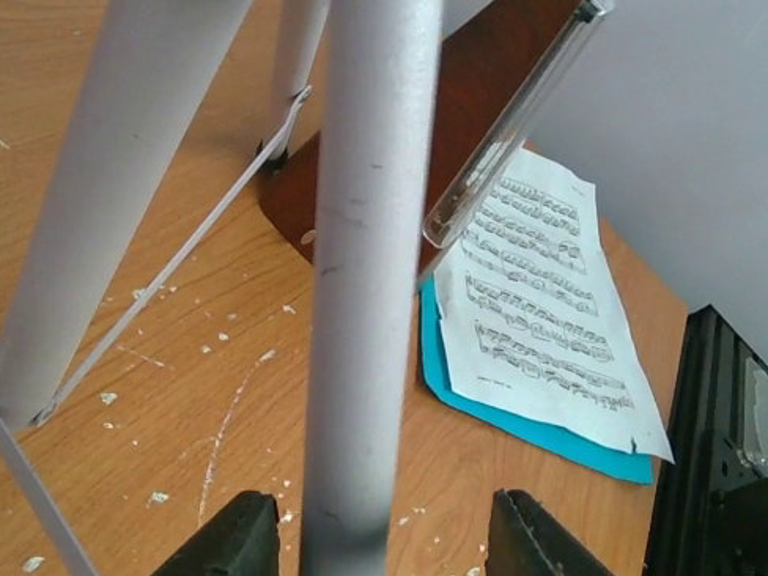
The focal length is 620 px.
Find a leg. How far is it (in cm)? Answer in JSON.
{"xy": [387, 2], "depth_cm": 6.5}
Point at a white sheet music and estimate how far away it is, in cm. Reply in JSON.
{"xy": [534, 324], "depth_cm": 46.4}
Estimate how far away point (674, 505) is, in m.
0.443
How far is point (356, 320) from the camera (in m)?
0.074
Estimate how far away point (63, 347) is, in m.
0.159
